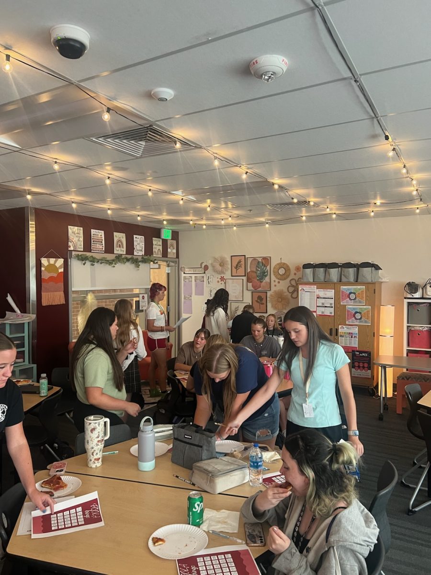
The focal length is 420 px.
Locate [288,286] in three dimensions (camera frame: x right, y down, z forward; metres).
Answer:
(1.48, -0.02, 8.51)

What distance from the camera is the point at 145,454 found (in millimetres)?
2363

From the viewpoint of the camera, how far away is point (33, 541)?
5.57 feet

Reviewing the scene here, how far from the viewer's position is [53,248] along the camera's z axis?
681 centimetres

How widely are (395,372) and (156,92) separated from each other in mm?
6685

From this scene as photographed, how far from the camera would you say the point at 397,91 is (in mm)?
2605

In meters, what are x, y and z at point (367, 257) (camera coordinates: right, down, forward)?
(2.85, -0.56, 7.84)

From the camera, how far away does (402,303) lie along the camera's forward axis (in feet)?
24.8

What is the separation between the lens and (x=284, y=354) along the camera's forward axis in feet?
9.80

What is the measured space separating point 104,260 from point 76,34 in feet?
19.5

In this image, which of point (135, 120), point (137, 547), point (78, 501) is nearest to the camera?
point (137, 547)

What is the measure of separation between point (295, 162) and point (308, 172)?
477mm

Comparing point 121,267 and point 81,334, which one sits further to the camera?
point 121,267

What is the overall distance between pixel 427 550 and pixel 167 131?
362 centimetres

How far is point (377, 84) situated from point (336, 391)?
81.6 inches

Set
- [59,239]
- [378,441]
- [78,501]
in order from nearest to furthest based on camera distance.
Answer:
[78,501] → [378,441] → [59,239]

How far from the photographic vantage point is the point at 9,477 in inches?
158

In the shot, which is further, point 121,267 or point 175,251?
point 175,251

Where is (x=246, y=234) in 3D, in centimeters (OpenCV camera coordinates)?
(66, -114, 895)

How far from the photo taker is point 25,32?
1974 mm

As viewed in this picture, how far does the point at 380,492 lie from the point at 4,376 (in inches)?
71.7

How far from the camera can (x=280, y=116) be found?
2971mm

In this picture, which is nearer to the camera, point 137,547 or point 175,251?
point 137,547
